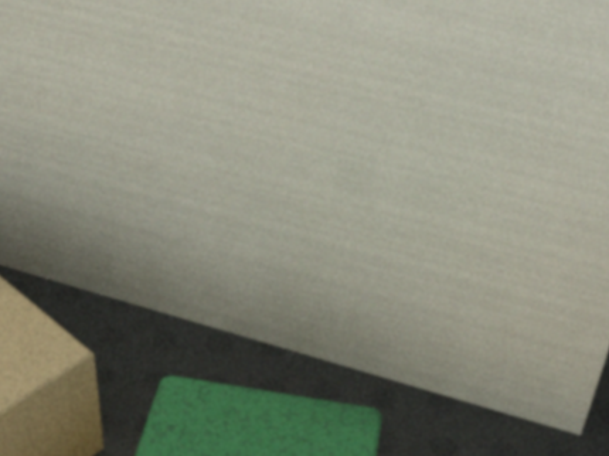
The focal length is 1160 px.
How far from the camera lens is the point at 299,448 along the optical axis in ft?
1.160

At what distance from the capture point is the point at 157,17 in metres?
0.361

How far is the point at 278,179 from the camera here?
38.6cm

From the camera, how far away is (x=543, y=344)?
15.43 inches

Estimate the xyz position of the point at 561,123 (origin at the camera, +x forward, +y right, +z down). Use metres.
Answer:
(0.337, 0.074, -0.030)

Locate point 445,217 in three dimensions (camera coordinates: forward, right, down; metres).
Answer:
(0.372, 0.045, -0.003)

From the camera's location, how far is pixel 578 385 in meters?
0.398

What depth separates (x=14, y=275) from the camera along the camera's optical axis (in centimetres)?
45.9

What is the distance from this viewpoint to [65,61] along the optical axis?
385 millimetres

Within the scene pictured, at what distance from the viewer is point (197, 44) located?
0.363 meters

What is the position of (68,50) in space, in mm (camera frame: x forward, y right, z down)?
(382, -78, -59)

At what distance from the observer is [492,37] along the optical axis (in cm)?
32.7
